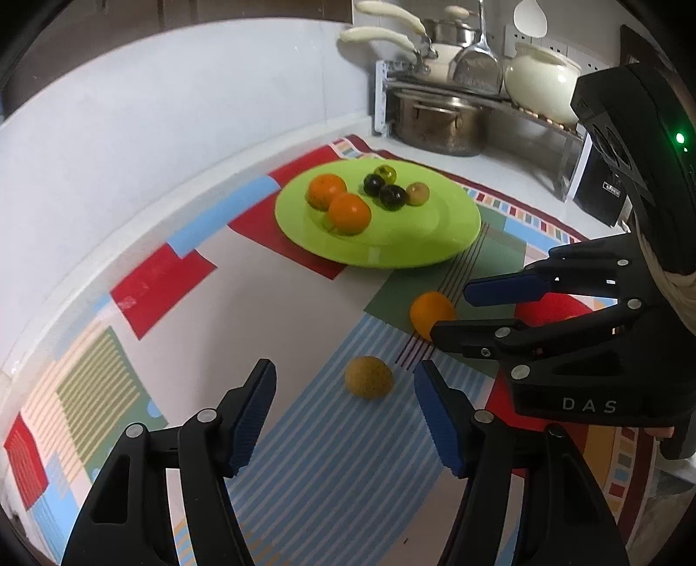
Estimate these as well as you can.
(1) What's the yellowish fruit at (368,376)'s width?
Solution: 0.028 m
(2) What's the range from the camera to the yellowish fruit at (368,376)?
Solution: 0.146 m
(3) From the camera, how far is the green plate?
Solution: 0.249 m
